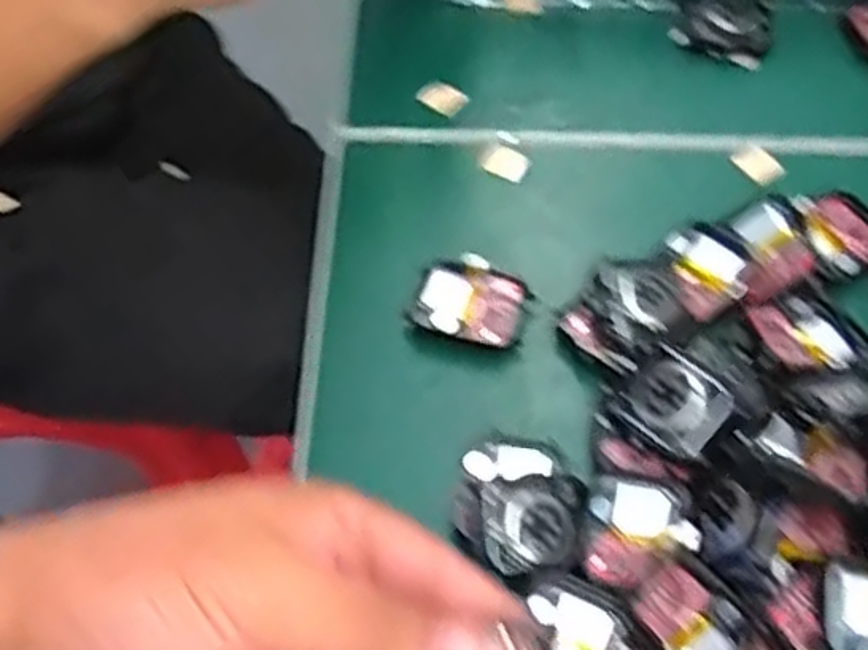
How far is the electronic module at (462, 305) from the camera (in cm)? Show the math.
Opposite edges: (417, 286), (526, 321)
Physical span ≈ 4.6 cm
Apparent span = √((526 − 417)² + (321 − 286)²) = 114 px
Focal length ≈ 1020 px
Depth = focal length × physical span ÷ apparent span = 1020 × 4.6 ÷ 114 = 41.2 cm
